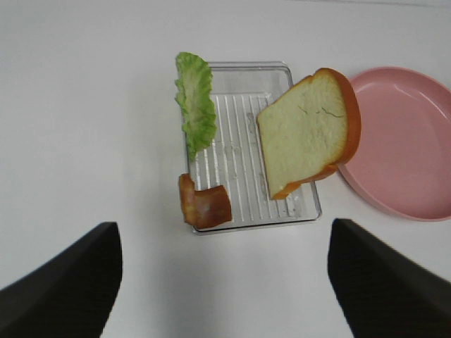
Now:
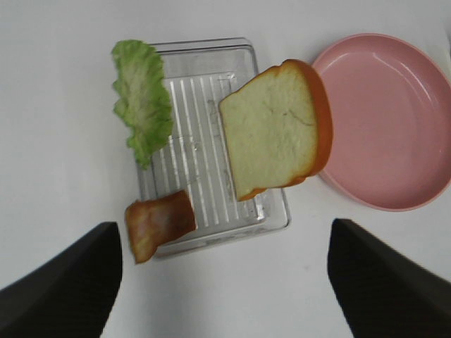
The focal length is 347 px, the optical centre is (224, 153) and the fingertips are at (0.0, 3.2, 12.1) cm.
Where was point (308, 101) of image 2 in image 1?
[339, 97]
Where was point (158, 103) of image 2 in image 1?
[205, 111]
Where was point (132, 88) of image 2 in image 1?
[187, 92]
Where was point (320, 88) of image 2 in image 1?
[350, 88]
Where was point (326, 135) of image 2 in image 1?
[355, 125]
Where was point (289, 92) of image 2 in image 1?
[321, 93]
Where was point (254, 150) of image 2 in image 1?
[289, 149]
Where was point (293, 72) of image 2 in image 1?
[325, 77]
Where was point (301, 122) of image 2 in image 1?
[333, 116]
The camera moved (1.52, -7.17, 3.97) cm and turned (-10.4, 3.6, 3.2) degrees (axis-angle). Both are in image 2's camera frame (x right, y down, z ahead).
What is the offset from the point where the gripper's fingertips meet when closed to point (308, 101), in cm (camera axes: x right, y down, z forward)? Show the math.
In image 1: (339, 97)
Lens distortion: small
With the camera's turn undone = (339, 97) rotated by (10.4, -3.6, -3.2) degrees = (315, 25)
Disparity in y = 25 - 101 = -76 px
Pixels from centre = 25 - 153 = -128 px
Depth = (focal length × move down - pixels from centre × move ahead) / disparity = (347 × (-7.17) - (-128) × 3.97) / (-76) = (-2487.99 - (-508.16)) / (-76) = -1979.83 / (-76) = 26.1 cm
Right of the camera = (x - centre x) × depth / focal length = (308 - 224) × 26.1 / 347 = 6.3 cm
Down from the camera = (y - centre y) × depth / focal length = (101 - 153) × 26.1 / 347 = -3.9 cm
Offset = (right, down, depth) - fingertips = (6.3, -3.9, 26.1) - (0.0, 3.2, 12.1) = (6.3, -7.1, 14.0) cm
Between the fingers? no
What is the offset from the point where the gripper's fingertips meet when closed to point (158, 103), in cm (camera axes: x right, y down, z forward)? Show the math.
In image 1: (205, 111)
Lens distortion: small
With the camera's turn undone = (205, 111) rotated by (10.4, -3.6, -3.2) degrees = (178, 46)
Disparity in y = 46 - 103 = -57 px
Pixels from centre = 46 - 153 = -107 px
Depth = (focal length × move down - pixels from centre × move ahead) / disparity = (347 × (-7.17) - (-107) × 3.97) / (-57) = (-2487.99 - (-424.79)) / (-57) = -2063.2 / (-57) = 36.2 cm
Right of the camera = (x - centre x) × depth / focal length = (158 - 224) × 36.2 / 347 = -6.9 cm
Down from the camera = (y - centre y) × depth / focal length = (103 - 153) × 36.2 / 347 = -5.2 cm
Offset = (right, down, depth) - fingertips = (-6.9, -5.2, 36.2) - (0.0, 3.2, 12.1) = (-6.9, -8.4, 24.1) cm
Between the fingers? no
